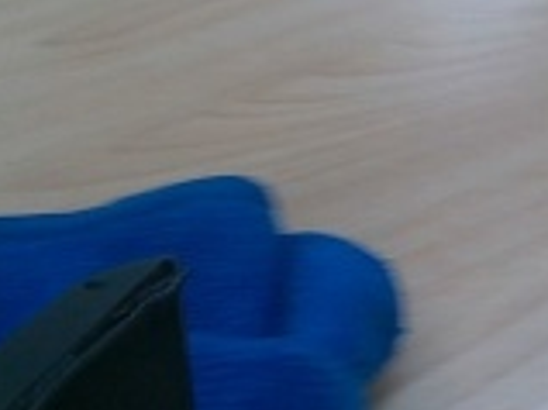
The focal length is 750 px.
Q1. Quick check: how far is the spot at pixel column 353, row 222 from the spot at pixel column 546, row 167, in centimeters? Tell me briefly.
A1. About 5.8 cm, straight-line.

Q2. In this picture, how far from the camera is the spot at pixel column 298, row 43, in centimeters? Tell me briefly.
A2. The spot at pixel column 298, row 43 sits about 24.9 cm away.

Q3. Which is more close to camera, the spot at pixel column 408, row 391 or the spot at pixel column 353, row 222? Tell me briefly.
A3. The spot at pixel column 408, row 391 is closer.

Q4. Is the spot at pixel column 277, row 329 or is the spot at pixel column 132, row 67 the farther one from the camera? Tell me briefly.
A4. The spot at pixel column 132, row 67, I'd say.

